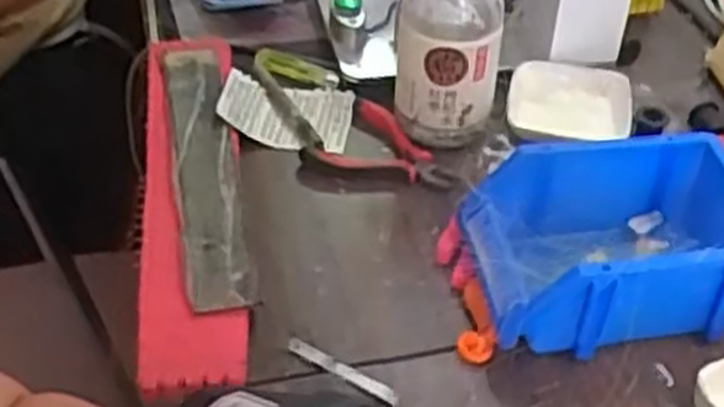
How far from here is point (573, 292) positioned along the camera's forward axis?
21.95 inches

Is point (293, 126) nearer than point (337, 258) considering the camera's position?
No

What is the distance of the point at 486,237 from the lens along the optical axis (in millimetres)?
632

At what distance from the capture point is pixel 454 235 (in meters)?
0.65

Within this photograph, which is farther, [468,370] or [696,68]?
[696,68]

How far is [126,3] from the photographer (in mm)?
1035

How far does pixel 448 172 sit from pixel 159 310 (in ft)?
0.79

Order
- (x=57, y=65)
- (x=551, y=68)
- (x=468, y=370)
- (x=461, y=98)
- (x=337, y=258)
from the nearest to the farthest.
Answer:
(x=468, y=370) → (x=337, y=258) → (x=461, y=98) → (x=551, y=68) → (x=57, y=65)

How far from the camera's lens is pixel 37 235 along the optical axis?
0.98 m

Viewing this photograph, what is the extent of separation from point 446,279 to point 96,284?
1.660 ft

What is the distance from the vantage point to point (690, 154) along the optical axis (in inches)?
25.44

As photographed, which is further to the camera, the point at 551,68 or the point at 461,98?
the point at 551,68

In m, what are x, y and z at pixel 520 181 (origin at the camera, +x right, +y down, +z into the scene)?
(0.107, -0.015, 0.639)

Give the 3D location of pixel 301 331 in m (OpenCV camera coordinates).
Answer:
(-0.038, 0.082, 0.627)

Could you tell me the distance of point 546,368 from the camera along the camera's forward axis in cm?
58.7

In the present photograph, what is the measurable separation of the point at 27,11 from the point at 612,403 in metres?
0.68

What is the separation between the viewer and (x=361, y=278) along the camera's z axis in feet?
2.12

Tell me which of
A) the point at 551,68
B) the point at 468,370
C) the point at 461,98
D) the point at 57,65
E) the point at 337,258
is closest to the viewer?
the point at 468,370

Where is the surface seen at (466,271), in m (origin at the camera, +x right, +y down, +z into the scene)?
(0.069, 0.045, 0.631)

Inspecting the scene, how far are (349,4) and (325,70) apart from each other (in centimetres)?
6.1

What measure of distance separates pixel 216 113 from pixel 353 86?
0.390ft

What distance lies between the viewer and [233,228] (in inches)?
25.48

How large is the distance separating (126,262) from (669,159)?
58.9cm
